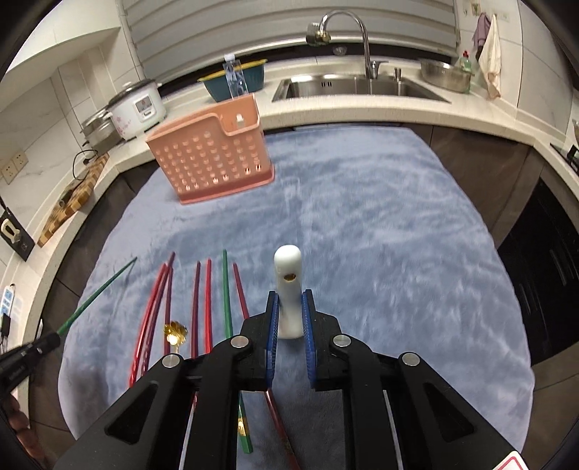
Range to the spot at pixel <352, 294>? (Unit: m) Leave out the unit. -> 0.218
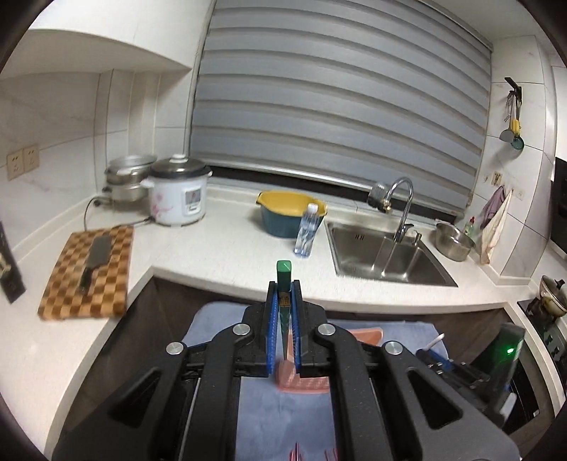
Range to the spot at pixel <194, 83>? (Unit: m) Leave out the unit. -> 0.842
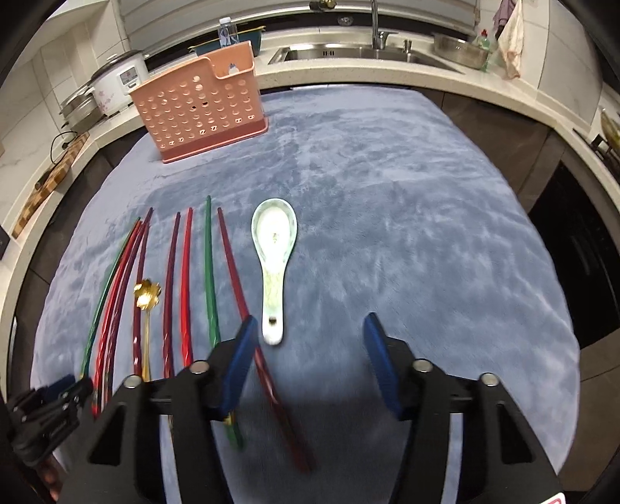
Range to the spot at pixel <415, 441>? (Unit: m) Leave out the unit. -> 0.043
